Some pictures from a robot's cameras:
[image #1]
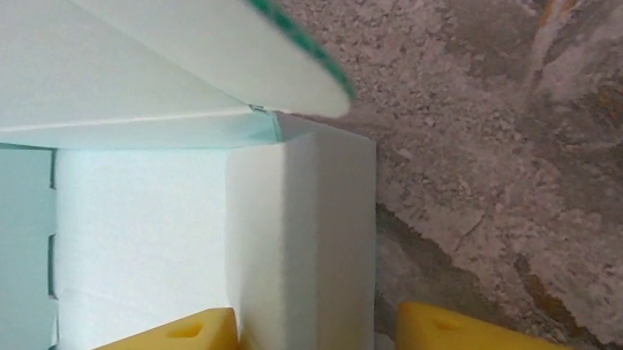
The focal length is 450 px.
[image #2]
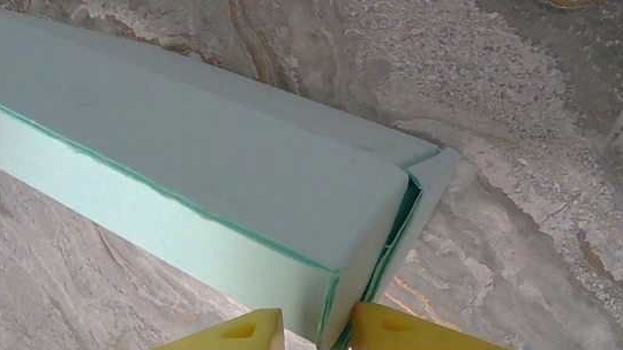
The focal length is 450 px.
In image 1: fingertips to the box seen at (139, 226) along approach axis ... 6.1 centimetres
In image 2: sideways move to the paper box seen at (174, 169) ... left 3.3 centimetres
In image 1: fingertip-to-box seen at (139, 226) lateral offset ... left 6.1 centimetres
